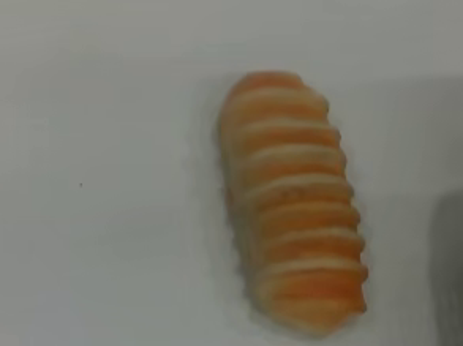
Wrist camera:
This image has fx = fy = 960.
gripper aperture needed for the bread? Use cm. No need to be exact. Leave out the unit.
Answer: 6
How far does the bread lie from the point of view of this shot? Use cm. No need to be exact. Leave out the unit.
Answer: 48
Next: overall length of the bread. Use cm. No need to be exact. Leave out the unit.
Answer: 15
